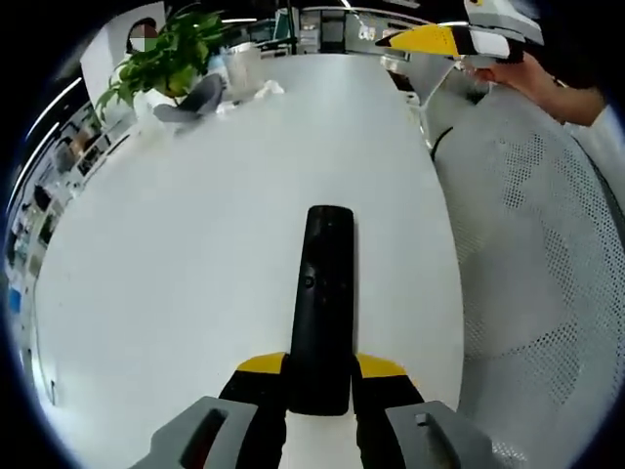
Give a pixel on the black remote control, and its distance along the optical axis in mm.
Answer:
[319,309], 110 mm

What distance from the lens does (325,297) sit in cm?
11.3

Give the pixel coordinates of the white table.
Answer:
[195, 226]

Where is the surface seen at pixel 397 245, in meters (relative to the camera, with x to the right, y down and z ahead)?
(0.061, -0.004, 0.161)

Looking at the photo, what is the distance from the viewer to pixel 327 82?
0.385 m

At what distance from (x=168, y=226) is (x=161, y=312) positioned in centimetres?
9.6

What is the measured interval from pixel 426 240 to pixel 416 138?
7.18 inches

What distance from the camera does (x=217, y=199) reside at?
0.629 ft

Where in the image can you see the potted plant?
[167, 59]

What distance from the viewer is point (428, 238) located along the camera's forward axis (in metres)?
0.164

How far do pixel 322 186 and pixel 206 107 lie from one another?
36.9 cm

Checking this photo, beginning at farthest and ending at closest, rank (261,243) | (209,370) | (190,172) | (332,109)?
(332,109) → (190,172) → (261,243) → (209,370)

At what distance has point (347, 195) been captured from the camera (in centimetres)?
18.8

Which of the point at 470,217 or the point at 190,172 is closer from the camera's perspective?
the point at 470,217

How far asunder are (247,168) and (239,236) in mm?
96

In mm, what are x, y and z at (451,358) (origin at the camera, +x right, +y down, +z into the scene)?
(95, 79, 115)

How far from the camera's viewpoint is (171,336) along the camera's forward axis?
12.5 cm

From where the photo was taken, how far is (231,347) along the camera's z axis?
4.91 inches

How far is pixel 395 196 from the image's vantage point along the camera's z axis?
0.187m

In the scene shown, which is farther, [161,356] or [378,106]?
[378,106]

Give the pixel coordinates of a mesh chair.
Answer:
(546, 244)
